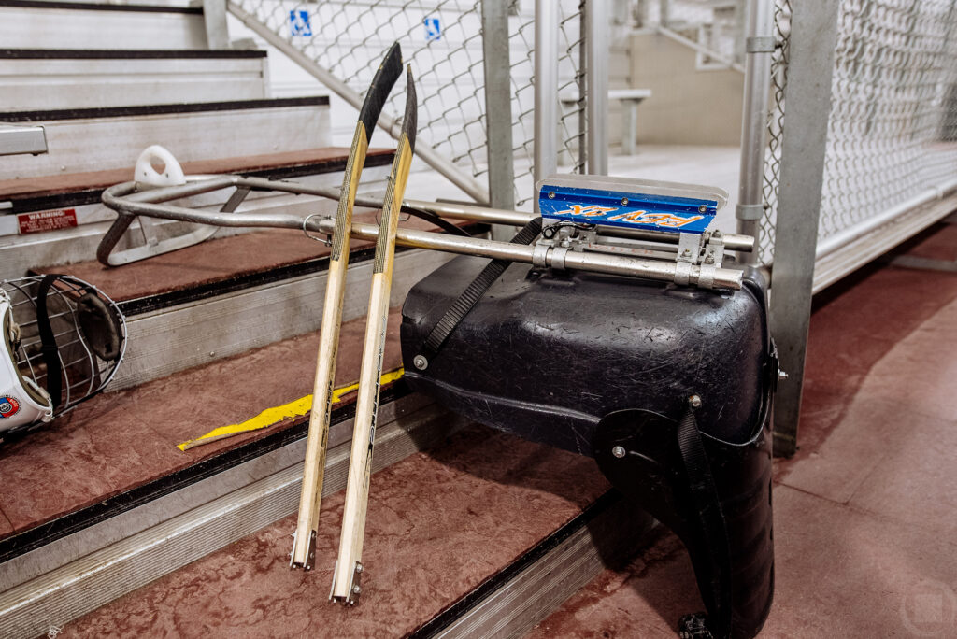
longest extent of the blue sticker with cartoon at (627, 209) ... 0.249 m
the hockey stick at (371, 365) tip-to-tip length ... 0.700 m
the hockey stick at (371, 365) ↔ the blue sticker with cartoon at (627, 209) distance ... 0.425 m
